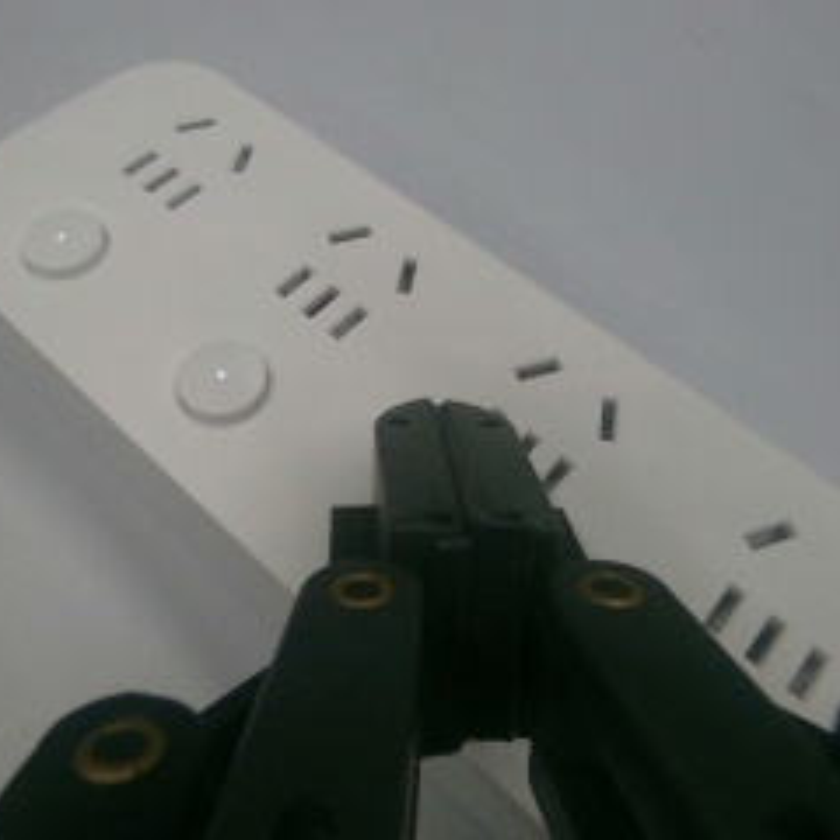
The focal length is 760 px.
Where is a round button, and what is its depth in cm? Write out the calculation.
Pixel: (222, 383)
Edges: (176, 383), (267, 383)
Apparent span = 267 - 176 = 91 px
True span ≈ 1.4 cm
Distance = focal length × true span / apparent span = 760 × 1.4 / 91 = 11.7 cm
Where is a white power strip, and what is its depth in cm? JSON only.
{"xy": [236, 299], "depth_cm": 13.0}
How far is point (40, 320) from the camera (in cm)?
12.8
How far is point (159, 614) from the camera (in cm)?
13.4
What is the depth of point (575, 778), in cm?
6.5
